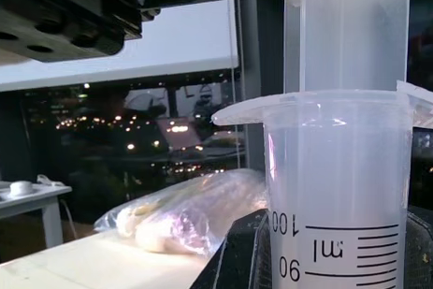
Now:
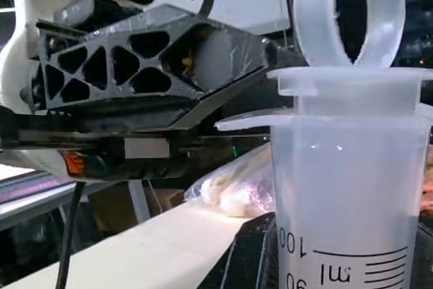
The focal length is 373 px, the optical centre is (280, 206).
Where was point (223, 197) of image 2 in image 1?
[140, 229]
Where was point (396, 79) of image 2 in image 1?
moved
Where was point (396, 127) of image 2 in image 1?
moved
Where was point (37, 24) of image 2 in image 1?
out of view
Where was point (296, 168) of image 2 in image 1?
moved
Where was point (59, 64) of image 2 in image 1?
out of view
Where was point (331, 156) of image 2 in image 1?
moved
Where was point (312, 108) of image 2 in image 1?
moved
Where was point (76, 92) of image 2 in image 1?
out of view
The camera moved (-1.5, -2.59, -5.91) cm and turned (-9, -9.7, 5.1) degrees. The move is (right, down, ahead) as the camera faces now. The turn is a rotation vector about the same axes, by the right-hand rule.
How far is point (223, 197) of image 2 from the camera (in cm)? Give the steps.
Same point in image 1: (140, 229)
Lens distortion: small
With the camera's turn undone = (140, 229) rotated by (9, 9.7, -5.1) degrees = (208, 180)
Parallax in y = 180 - 197 = -17 px
Pixels from centre = 180 - 206 = -26 px
Depth = (focal length * move down - pixels from centre * move ahead) / parallax = (373 * (-2.59) - (-26) * (-5.91)) / (-17) = (-966.07 - 153.66) / (-17) = -1119.73 / (-17) = 65.9 cm
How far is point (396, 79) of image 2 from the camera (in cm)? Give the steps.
Same point in image 1: it moved, so can't triangulate
Depth by eye ≈ 6.8 cm
